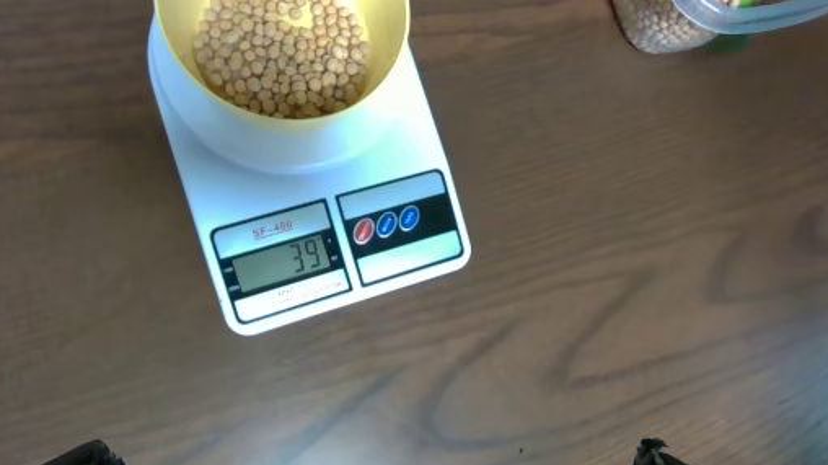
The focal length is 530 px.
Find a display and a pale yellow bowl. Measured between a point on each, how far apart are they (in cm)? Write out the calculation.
Display: at (299, 258), depth ≈ 30.3 cm
Pale yellow bowl: at (385, 33), depth ≈ 28.1 cm
Difference across the image ≈ 12.8 cm
Depth difference = 30.3 − 28.1 = 2.2 cm
Distance = √(difference across the image² + depth difference²) = √(12.8² + 2.2²) = 13.0 cm
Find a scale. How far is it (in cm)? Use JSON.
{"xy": [323, 237], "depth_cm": 30.6}
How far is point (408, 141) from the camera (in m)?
0.318
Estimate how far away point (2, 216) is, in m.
0.290
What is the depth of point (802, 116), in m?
0.411
